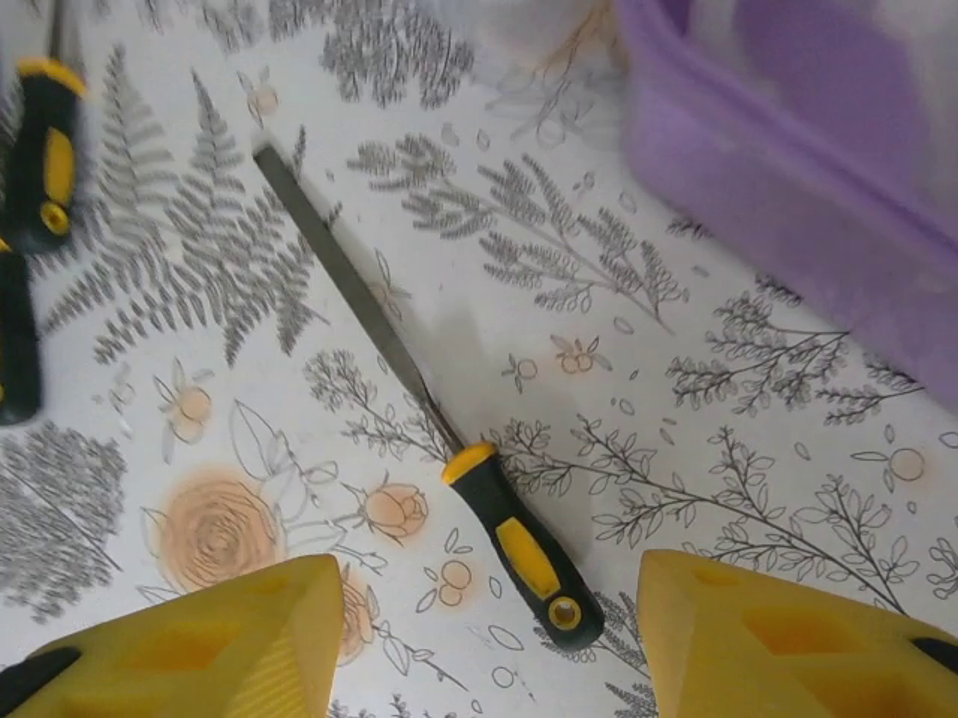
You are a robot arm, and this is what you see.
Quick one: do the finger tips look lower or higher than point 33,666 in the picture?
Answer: higher
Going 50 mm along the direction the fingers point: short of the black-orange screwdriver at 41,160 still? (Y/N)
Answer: Y
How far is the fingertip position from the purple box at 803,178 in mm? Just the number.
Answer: 84
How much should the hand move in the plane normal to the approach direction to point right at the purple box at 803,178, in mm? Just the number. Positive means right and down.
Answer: 52, -58
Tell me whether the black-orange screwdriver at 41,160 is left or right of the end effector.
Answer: left
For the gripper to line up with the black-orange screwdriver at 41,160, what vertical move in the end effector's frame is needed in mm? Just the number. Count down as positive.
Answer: -52
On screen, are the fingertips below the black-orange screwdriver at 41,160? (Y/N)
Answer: Y
